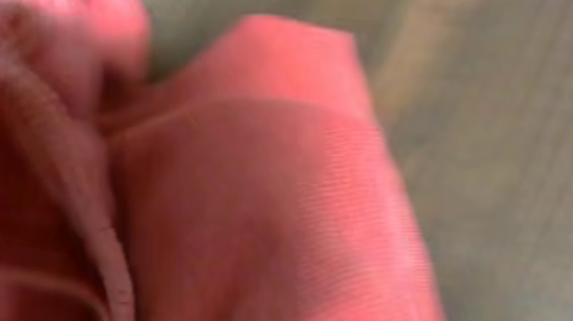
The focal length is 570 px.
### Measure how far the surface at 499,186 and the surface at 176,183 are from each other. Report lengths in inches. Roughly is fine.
My estimate is 3in.

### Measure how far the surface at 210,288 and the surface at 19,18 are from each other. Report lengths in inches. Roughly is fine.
My estimate is 3in.

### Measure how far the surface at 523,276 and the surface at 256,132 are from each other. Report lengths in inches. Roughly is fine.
My estimate is 3in.

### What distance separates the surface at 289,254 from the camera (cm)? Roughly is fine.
Close to 11cm.

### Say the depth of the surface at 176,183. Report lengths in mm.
That's 130mm.

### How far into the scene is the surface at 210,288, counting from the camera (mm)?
The depth is 109mm.

